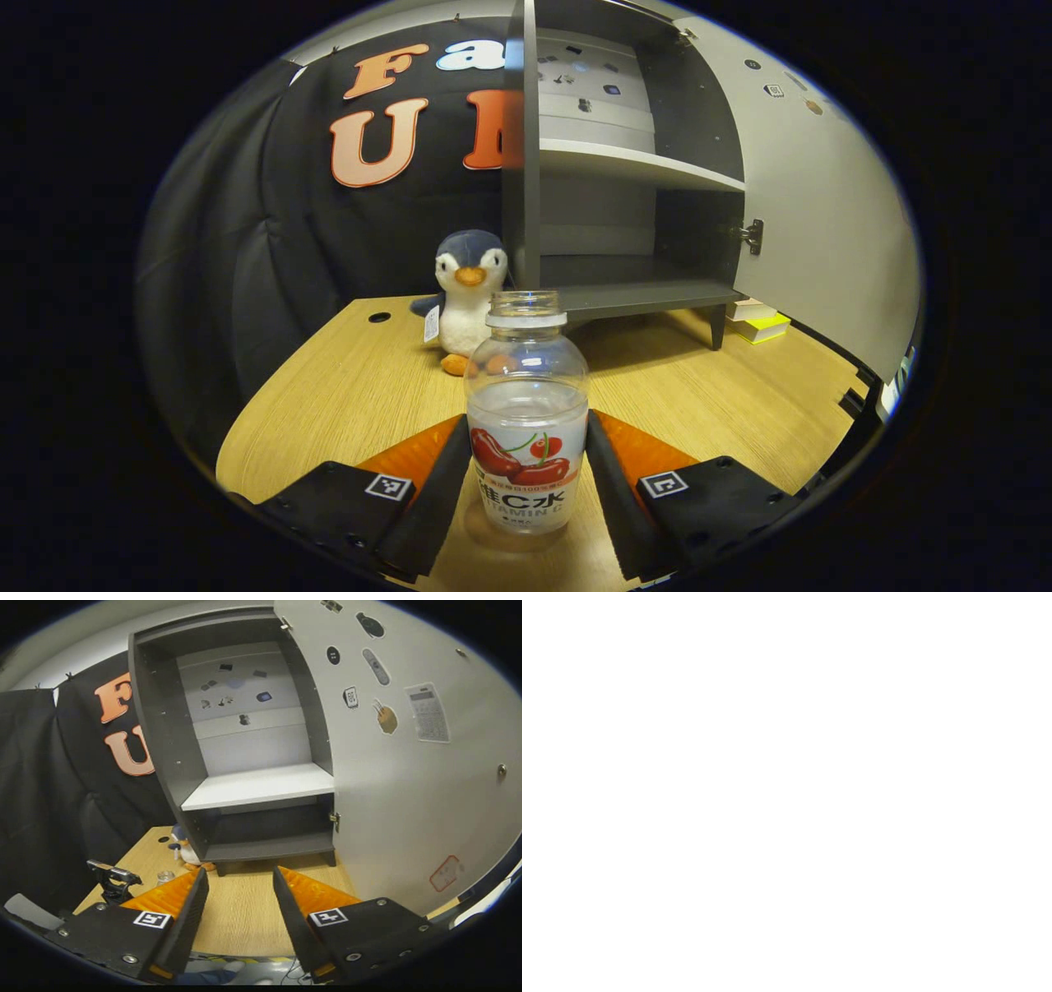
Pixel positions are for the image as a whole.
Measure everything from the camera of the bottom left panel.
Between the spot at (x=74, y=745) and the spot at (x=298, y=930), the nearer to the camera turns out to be the spot at (x=298, y=930).
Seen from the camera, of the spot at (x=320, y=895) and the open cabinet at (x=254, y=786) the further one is the open cabinet at (x=254, y=786).
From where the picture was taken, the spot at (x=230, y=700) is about 680 mm away.
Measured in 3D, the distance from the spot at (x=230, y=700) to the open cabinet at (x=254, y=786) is 384 mm.
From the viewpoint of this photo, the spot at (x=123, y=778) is 949 mm away.
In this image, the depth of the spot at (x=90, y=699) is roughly 728 mm.
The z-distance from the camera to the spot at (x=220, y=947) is 355 mm.
